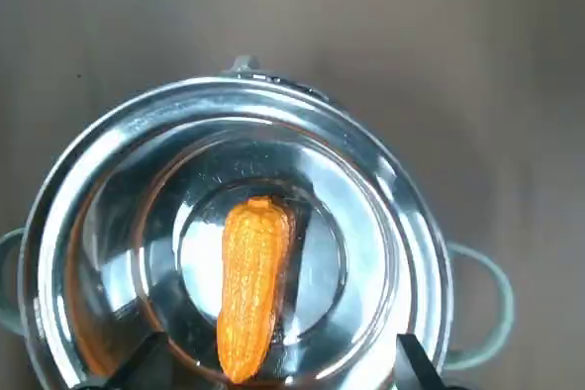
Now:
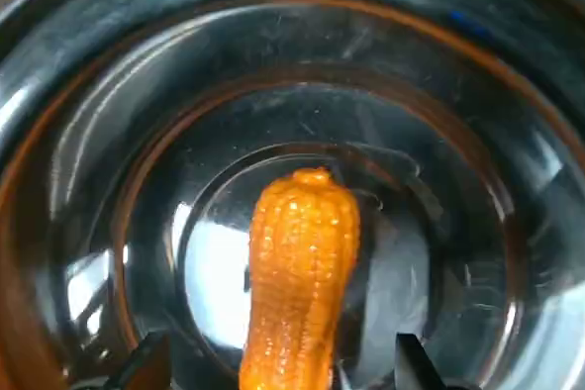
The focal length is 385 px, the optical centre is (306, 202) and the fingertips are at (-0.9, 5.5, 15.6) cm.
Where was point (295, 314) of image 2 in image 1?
[248, 284]
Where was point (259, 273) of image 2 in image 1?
[227, 261]
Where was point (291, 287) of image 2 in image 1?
[245, 269]
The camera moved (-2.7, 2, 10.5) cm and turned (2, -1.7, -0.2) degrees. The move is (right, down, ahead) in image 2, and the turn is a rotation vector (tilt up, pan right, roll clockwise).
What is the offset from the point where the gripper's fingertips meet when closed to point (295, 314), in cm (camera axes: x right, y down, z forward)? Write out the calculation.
Match in image 1: (248, 284)
Lens distortion: small
Without the rotation = (248, 284) rotated by (-2, 1.7, 0.2) degrees = (259, 298)
Parallax in x = 259 − 295 = -36 px
Pixels from centre = 259 − 306 = -47 px
Depth = (focal length × move right − pixels from centre × move ahead) / parallax = (385 × (-2.7) − (-47) × 10.5) / (-36) = (-1039.5 − (-493.5)) / (-36) = -546 / (-36) = 15.2 cm
Right of the camera = (x − centre x) × depth / focal length = (295 − 306) × 15.2 / 385 = -0.4 cm
Down from the camera = (y − centre y) × depth / focal length = (314 − 202) × 15.2 / 385 = 4.4 cm
From the fingertips = (right, down, depth) − fingertips = (-0.4, 4.4, 15.2) − (-0.9, 5.5, 15.6) = (0.5, -1.1, -0.4) cm
Would the fingertips close on that exact spot? maybe
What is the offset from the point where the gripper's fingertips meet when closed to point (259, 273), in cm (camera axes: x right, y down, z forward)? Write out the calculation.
Match in image 1: (227, 261)
Lens distortion: small
Without the rotation = (227, 261) rotated by (-2, 1.7, 0.2) degrees = (238, 274)
Parallax in x = 238 − 259 = -21 px
Pixels from centre = 238 − 306 = -68 px
Depth = (focal length × move right − pixels from centre × move ahead) / parallax = (385 × (-2.7) − (-68) × 10.5) / (-21) = (-1039.5 − (-714)) / (-21) = -325.5 / (-21) = 15.5 cm
Right of the camera = (x − centre x) × depth / focal length = (259 − 306) × 15.5 / 385 = -1.9 cm
Down from the camera = (y − centre y) × depth / focal length = (273 − 202) × 15.5 / 385 = 2.9 cm
From the fingertips = (right, down, depth) − fingertips = (-1.9, 2.9, 15.5) − (-0.9, 5.5, 15.6) = (-1.0, -2.6, -0.1) cm
Would the fingertips close on that exact spot? no
